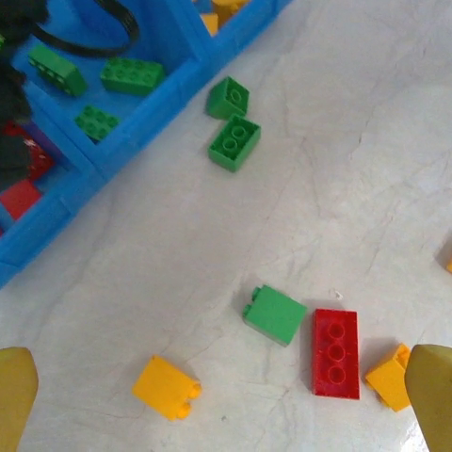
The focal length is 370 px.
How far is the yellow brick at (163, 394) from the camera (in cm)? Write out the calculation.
Physical size ~ 3.3 cm
Endpoints: (154, 409), (180, 370)
Size in the image = sqrt((180 - 154)**2 + (409 - 370)**2) = 47 px
Distance from the camera = focal length * physical size / size in the image = 370 * 3.3 / 47 = 26.0 cm
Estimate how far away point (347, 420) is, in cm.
27.9
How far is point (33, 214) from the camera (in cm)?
30.8
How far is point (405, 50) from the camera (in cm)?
40.6
